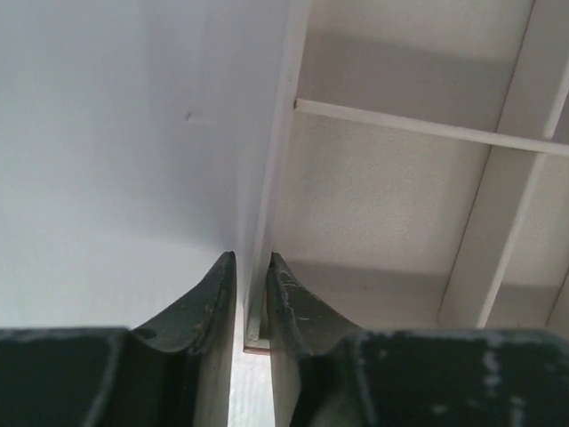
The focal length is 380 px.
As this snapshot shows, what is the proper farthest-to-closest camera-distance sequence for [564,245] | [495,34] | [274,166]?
1. [564,245]
2. [495,34]
3. [274,166]

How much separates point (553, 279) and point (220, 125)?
5.98 inches

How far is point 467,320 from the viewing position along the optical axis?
0.154 m

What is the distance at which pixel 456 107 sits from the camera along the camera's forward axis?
0.481 feet

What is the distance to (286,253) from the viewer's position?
0.487 feet

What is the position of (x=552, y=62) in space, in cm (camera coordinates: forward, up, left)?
(13.1, 4.9, -8.7)

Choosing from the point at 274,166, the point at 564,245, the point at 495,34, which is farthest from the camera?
the point at 564,245

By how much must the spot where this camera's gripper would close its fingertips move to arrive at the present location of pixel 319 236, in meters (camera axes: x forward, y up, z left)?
(0.001, 0.009, -0.027)

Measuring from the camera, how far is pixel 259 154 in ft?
0.440

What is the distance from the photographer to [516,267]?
0.166 m

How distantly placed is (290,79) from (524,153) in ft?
0.289

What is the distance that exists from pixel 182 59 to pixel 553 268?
6.70 inches

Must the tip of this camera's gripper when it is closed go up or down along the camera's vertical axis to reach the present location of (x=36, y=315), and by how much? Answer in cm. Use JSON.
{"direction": "down", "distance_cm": 2.3}

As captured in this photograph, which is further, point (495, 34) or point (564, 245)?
point (564, 245)

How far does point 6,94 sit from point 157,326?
0.342 feet

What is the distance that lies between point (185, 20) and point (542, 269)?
0.561 feet

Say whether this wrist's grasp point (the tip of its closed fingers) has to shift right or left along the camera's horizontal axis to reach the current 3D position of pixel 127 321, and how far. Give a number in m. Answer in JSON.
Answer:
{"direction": "left", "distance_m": 0.051}

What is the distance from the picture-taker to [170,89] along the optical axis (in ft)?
0.421

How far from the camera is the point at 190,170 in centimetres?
13.7

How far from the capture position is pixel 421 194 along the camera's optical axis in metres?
0.155

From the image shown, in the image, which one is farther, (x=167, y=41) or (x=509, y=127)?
(x=509, y=127)

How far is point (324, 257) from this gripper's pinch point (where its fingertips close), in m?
0.029

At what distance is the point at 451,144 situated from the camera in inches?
6.00

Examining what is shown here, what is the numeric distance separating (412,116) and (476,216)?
0.159 ft

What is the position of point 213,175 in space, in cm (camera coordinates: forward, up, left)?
(13.8, 1.4, 2.6)

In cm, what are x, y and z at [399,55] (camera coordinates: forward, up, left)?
(13.7, 5.5, -4.0)

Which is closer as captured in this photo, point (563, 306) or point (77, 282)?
point (77, 282)
